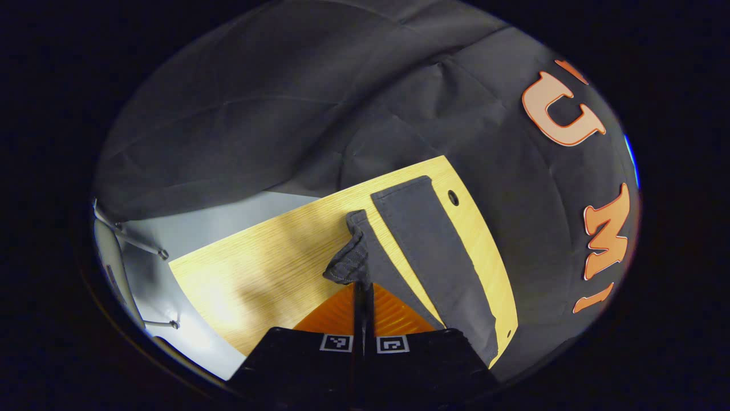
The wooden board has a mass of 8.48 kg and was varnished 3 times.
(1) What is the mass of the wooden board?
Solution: The wooden board has a mass of 8.48 kg.
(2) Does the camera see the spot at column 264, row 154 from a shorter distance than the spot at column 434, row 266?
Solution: No
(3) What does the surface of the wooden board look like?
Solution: It has a fine, light yellowish wood grain.
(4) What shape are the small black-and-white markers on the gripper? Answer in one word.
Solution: Square
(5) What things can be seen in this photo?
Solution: Wooden board, dark cloths, gripper, square markers, large letters
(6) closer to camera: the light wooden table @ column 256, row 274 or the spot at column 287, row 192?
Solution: The light wooden table @ column 256, row 274
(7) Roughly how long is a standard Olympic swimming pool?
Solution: A standard Olympic swimming pool is 50 metres long.
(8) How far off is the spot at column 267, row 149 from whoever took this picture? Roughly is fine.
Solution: 23 inches
